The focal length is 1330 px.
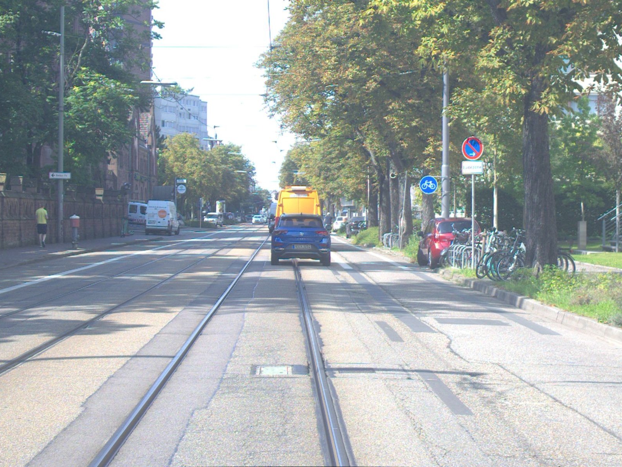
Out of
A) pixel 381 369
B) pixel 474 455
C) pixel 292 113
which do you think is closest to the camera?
pixel 474 455

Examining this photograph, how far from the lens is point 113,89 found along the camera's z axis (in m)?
66.7

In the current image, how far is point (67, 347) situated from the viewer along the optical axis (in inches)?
602

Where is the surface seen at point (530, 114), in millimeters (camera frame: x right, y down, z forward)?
(4550, -2453, 27744)

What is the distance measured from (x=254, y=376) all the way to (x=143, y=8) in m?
59.1

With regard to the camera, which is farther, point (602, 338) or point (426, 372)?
point (602, 338)

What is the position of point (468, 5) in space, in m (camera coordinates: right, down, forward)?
(3.23, -4.65, 27.43)

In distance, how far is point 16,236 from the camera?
165ft

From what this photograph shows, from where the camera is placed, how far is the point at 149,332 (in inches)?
675

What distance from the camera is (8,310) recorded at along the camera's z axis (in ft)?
68.7

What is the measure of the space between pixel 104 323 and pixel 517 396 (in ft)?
27.1

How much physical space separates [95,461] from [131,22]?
200ft

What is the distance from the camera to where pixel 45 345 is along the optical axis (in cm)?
1541

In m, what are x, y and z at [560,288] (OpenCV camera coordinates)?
(4.46, 0.99, 23.86)

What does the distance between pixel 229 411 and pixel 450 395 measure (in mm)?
2254

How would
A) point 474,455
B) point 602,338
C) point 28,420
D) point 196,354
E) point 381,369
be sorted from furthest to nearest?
1. point 602,338
2. point 196,354
3. point 381,369
4. point 28,420
5. point 474,455

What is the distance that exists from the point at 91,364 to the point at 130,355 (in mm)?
925

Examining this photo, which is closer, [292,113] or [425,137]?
[425,137]

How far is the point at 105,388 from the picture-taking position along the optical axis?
1170cm

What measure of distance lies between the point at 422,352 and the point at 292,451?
6.71 meters

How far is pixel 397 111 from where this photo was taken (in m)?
51.7

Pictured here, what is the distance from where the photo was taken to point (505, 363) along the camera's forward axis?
14253 millimetres
